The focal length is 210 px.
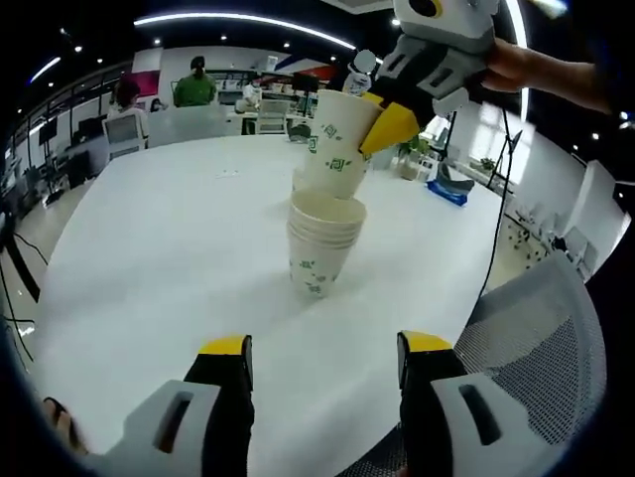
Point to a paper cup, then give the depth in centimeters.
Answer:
(338, 147), 14.9 centimeters

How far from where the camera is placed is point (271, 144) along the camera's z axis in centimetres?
85.8

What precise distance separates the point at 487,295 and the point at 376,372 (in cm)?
26.4

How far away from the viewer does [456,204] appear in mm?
676

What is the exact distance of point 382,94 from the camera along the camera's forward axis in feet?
0.436

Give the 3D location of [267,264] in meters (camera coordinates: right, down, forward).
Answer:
(-0.073, 0.034, 0.268)

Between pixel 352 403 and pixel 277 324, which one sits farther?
pixel 277 324

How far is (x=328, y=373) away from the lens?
167 millimetres

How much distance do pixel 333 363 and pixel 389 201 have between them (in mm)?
451

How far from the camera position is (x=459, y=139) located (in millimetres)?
4040

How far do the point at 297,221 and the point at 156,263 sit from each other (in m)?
0.215

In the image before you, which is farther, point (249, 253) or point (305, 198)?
point (249, 253)

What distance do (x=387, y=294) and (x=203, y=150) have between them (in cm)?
80.7

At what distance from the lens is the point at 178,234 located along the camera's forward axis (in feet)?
0.913

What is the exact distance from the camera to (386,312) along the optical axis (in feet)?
0.779

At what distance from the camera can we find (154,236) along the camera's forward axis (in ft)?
0.853

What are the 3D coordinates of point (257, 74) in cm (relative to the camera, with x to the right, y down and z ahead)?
(-163.0, -410.2, 385.8)

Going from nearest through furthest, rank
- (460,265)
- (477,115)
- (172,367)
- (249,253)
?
(172,367)
(249,253)
(460,265)
(477,115)
